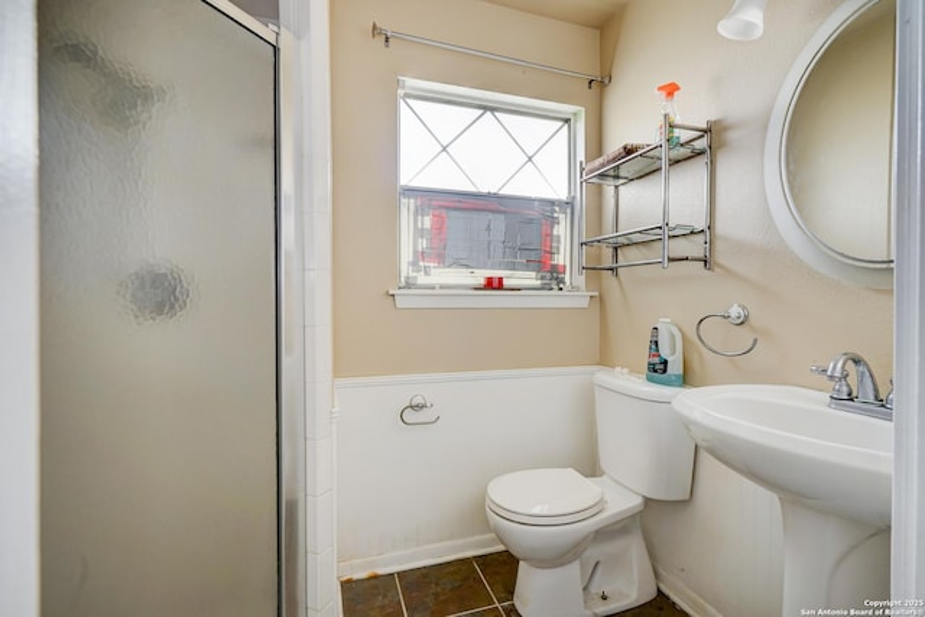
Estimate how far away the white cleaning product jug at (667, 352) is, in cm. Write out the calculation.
Edge pixels: (665, 318), (665, 386)
Physical size ≈ 23.9 cm
Apparent size = 386 - 318 = 68 px
Focal length ≈ 410 px
Distance = focal length * physical size / apparent size = 410 * 23.9 / 68 = 144.1 cm
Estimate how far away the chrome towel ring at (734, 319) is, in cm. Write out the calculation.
Edge pixels: (695, 335), (749, 314)
Physical size ≈ 17.7 cm
Apparent size = sqrt((749 - 695)^2 + (335 - 314)^2) = 58 px
Distance = focal length * physical size / apparent size = 410 * 17.7 / 58 = 125.1 cm
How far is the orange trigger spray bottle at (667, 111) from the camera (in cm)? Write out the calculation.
Edge pixels: (670, 81), (670, 147)
Physical size ≈ 22.1 cm
Apparent size = 147 - 81 = 66 px
Distance = focal length * physical size / apparent size = 410 * 22.1 / 66 = 137.3 cm
